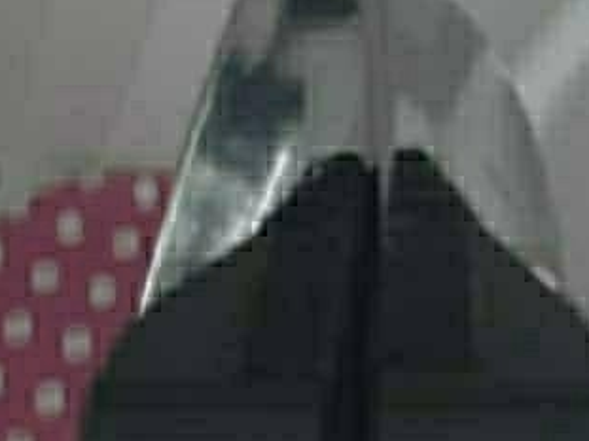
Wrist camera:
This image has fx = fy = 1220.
1. The surface at (116, 292): less than 20 inches from camera? True or false?
false
2. Using depth, how far is the surface at (116, 292) from the surface at (50, 131)?
approx. 4.4 inches
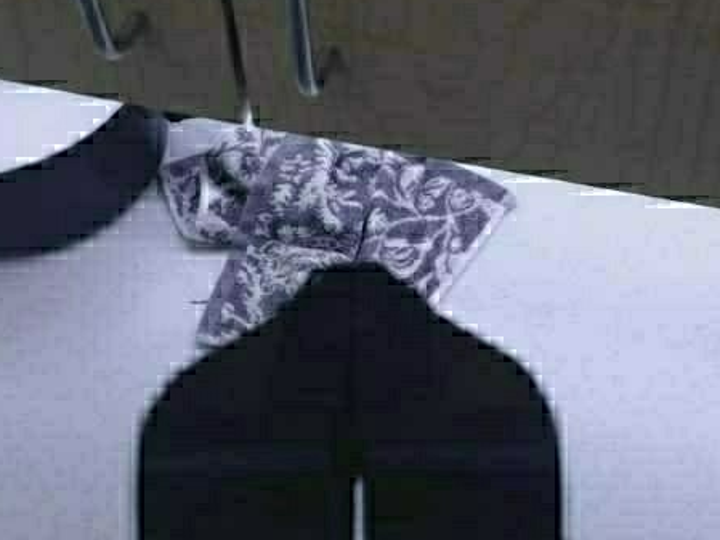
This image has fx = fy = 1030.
3. The surface at (372, 34): less than 7.9 inches from camera? True or false?
false
4. Using depth, how far is the surface at (372, 34) from the surface at (275, 249)?
approx. 16.0 inches
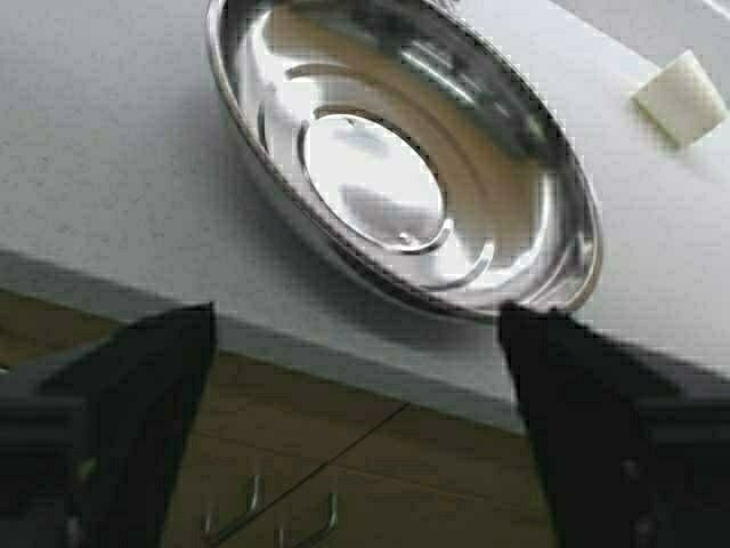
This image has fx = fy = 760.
5. The surface at (108, 266): less than 10 inches from camera? True or false?
false
6. Using depth, how far is the surface at (726, 198) from the surface at (169, 158)?
approx. 24.0 inches
